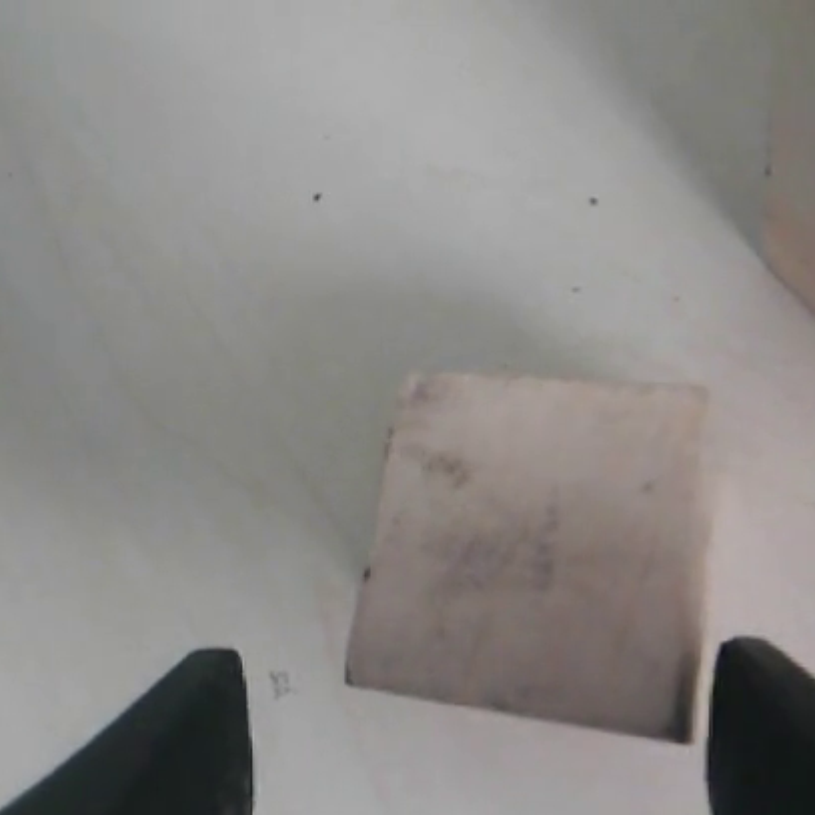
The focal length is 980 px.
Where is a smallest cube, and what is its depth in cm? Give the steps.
Pixel: (535, 581)
Edge pixels: (517, 714), (557, 380)
Span in pixels = sqrt((557 - 517)**2 + (714 - 380)**2) = 336 px
Actual span ~ 3.9 cm
Distance = focal length * actual span / span in pixels = 980 * 3.9 / 336 = 11.4 cm
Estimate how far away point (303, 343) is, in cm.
17.6
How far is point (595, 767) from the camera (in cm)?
14.2
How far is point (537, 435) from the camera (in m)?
0.12
